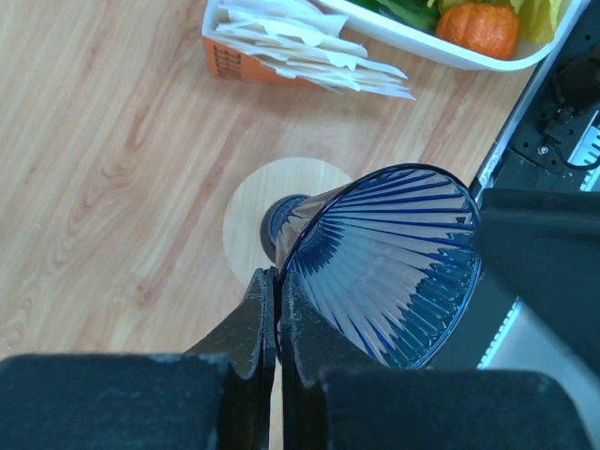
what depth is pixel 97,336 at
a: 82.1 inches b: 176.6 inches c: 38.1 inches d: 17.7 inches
d
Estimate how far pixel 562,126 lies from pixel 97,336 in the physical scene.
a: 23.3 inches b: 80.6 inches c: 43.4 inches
a
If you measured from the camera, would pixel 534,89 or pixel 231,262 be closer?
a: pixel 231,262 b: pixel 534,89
a
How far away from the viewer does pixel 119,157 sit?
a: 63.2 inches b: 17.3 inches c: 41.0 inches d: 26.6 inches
b
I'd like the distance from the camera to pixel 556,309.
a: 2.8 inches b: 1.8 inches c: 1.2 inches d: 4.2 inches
d
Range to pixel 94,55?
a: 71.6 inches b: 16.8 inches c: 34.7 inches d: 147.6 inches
b
